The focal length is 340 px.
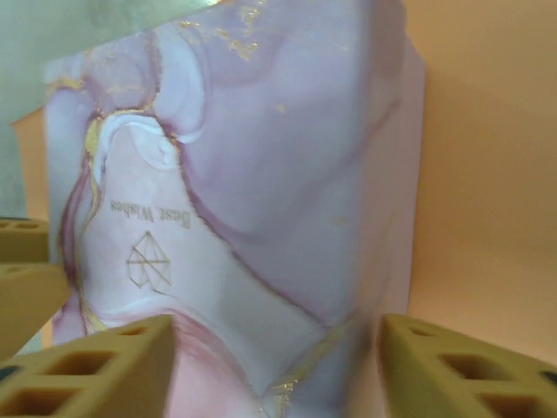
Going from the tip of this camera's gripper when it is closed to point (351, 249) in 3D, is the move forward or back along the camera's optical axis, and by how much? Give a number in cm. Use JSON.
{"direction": "back", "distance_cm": 1.7}

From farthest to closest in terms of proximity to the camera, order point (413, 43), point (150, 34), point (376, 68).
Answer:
point (413, 43) → point (150, 34) → point (376, 68)

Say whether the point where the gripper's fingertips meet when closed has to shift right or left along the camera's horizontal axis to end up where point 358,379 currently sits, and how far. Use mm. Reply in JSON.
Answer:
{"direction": "right", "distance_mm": 20}

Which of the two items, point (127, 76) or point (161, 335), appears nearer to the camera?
point (161, 335)

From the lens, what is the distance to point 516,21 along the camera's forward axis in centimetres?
11.2

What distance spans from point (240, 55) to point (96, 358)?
79 millimetres

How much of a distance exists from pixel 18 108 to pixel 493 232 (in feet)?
1.330

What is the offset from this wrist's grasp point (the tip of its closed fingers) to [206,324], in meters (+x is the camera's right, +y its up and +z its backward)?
(-0.021, -0.001, -0.007)

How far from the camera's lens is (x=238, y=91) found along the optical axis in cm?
9.1

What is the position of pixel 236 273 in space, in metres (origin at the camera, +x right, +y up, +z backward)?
(-0.011, -0.018, -0.093)

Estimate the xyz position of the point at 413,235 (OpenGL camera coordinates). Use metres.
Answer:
(0.054, -0.011, -0.134)

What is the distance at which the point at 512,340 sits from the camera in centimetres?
11.9

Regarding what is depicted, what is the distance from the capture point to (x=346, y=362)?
0.263ft

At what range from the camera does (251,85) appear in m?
0.088

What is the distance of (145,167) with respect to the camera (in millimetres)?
115

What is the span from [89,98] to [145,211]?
5.2 cm

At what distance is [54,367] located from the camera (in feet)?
0.220

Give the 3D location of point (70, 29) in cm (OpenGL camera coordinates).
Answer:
(-16.3, 14.1, -26.9)

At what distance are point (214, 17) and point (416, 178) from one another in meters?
0.088

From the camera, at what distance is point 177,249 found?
0.108m

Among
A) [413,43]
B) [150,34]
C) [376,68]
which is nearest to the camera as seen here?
[376,68]

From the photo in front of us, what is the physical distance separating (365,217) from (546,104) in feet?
0.266

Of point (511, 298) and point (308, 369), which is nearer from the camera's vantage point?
point (308, 369)

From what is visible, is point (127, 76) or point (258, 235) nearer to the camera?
point (258, 235)

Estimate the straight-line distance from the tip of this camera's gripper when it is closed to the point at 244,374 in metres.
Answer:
0.016

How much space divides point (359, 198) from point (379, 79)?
0.090 feet

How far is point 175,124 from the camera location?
105mm
